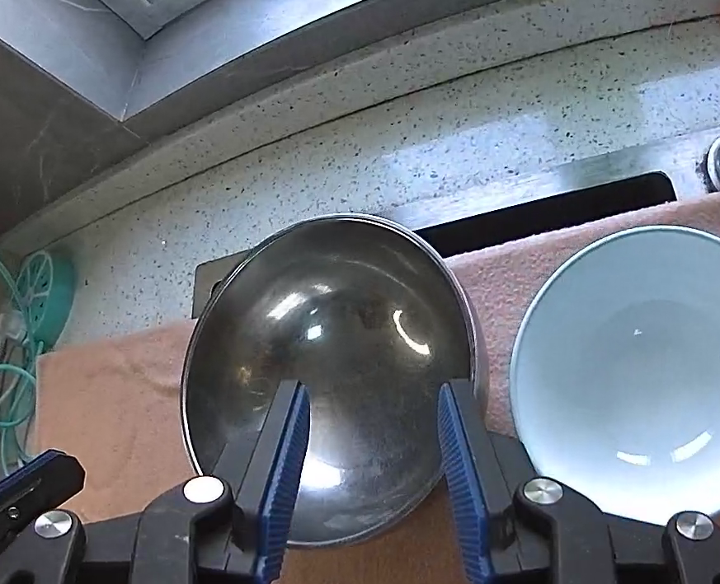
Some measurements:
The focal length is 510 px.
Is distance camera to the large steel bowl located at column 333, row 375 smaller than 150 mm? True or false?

False.

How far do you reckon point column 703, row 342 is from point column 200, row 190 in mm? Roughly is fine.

409 mm.

